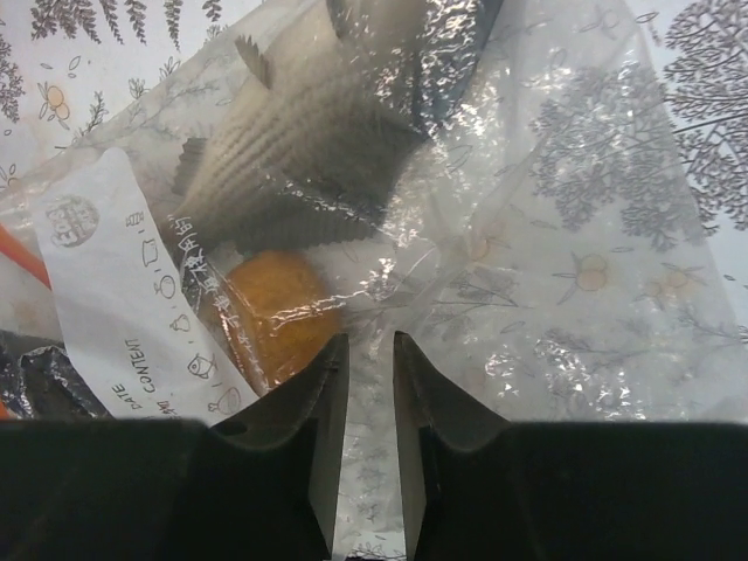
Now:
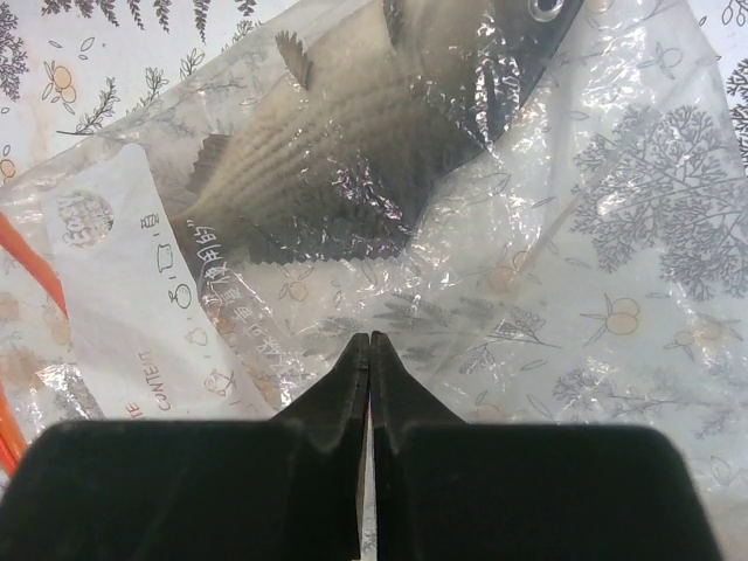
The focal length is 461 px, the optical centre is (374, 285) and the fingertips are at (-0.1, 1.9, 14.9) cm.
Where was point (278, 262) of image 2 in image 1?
[262, 251]
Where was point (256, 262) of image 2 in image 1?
[242, 252]
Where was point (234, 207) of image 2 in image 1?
[216, 203]
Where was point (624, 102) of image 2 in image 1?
[571, 66]
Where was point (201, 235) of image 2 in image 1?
[180, 227]
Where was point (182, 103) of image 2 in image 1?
[164, 109]
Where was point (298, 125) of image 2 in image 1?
[264, 122]
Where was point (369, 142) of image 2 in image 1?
[330, 130]
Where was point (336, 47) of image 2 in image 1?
[289, 46]
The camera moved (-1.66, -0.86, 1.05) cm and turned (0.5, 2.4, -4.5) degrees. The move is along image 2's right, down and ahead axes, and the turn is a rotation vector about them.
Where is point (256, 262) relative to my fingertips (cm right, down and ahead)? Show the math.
In image 1: (242, 252)
Lens distortion: small
Without the rotation = (242, 252) rotated by (-0.5, -2.4, 4.5) degrees = (224, 244)
Parallax in x = 224 - 256 = -32 px
Pixels from centre = 224 - 374 = -150 px
Depth = (focal length · move right - pixels from centre · move ahead) / parallax = (461 · (-1.66) - (-150) · 1.05) / (-32) = (-765.26 - (-157.5)) / (-32) = -607.76 / (-32) = 19.0 cm
Right of the camera = (x - centre x) · depth / focal length = (256 - 374) · 19.0 / 461 = -4.9 cm
Down from the camera = (y - centre y) · depth / focal length = (262 - 285) · 19.0 / 461 = -0.9 cm
From the fingertips = (right, down, depth) - fingertips = (-4.9, -0.9, 19.0) - (-0.1, 1.9, 14.9) = (-4.8, -2.8, 4.1) cm
Between the fingers? no
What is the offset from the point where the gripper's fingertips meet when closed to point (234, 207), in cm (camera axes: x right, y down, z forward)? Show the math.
In image 1: (216, 203)
Lens distortion: small
Without the rotation = (216, 203) rotated by (-0.5, -2.4, 4.5) degrees = (201, 193)
Parallax in x = 201 - 234 = -33 px
Pixels from centre = 201 - 374 = -173 px
Depth = (focal length · move right - pixels from centre · move ahead) / parallax = (461 · (-1.66) - (-173) · 1.05) / (-33) = (-765.26 - (-181.65)) / (-33) = -583.61 / (-33) = 17.7 cm
Right of the camera = (x - centre x) · depth / focal length = (234 - 374) · 17.7 / 461 = -5.4 cm
Down from the camera = (y - centre y) · depth / focal length = (207 - 285) · 17.7 / 461 = -3.0 cm
From the fingertips = (right, down, depth) - fingertips = (-5.4, -3.0, 17.7) - (-0.1, 1.9, 14.9) = (-5.3, -4.9, 2.8) cm
Between the fingers? no
